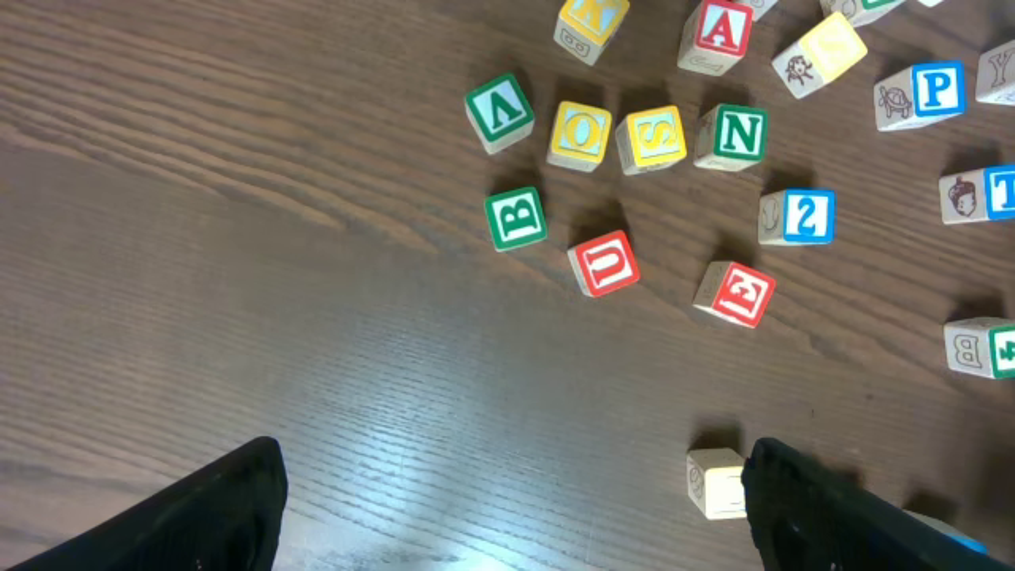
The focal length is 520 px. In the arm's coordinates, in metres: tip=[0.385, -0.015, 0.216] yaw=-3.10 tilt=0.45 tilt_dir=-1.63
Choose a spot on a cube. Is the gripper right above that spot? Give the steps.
Cube: pixel (651, 129)
Where the gripper would land: (490, 338)
Offset right in the picture ≈ 0.088 m
Offset up in the picture ≈ 0.121 m
Picture right, in the arm's axes = (cos(yaw), sin(yaw)) = (cos(-3.10), sin(-3.10)) = (-0.999, -0.042)
Picture up, in the arm's axes = (-sin(yaw), cos(yaw)) = (0.042, -0.999)
Move = offset right × picture right + offset up × picture up = 0.088 × (-0.999, -0.042) + 0.121 × (0.042, -0.999) = (-0.083, -0.125) m
New position = tip + move = (0.385, -0.015) + (-0.083, -0.125) = (0.302, -0.140) m
Length of the move = √((-0.083)² + (-0.125)²) = 0.150 m
Lined up (within 0.02 m)? 0.150 ≥ 0.02, so no
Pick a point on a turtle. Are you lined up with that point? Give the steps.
Turtle: pixel (893, 100)
Where the gripper would land: (490, 338)
Offset right in the picture ≈ 0.240 m
Offset up in the picture ≈ 0.147 m
Picture right, in the arm's axes = (cos(yaw), sin(yaw)) = (cos(-3.10), sin(-3.10)) = (-0.999, -0.042)
Picture up, in the arm's axes = (-sin(yaw), cos(yaw)) = (0.042, -0.999)
Move = offset right × picture right + offset up × picture up = 0.240 × (-0.999, -0.042) + 0.147 × (0.042, -0.999) = (-0.234, -0.157) m
New position = tip + move = (0.385, -0.015) + (-0.234, -0.157) = (0.151, -0.172) m
Length of the move = √((-0.234)² + (-0.157)²) = 0.282 m
Lined up (within 0.02 m)? 0.282 ≥ 0.02, so no
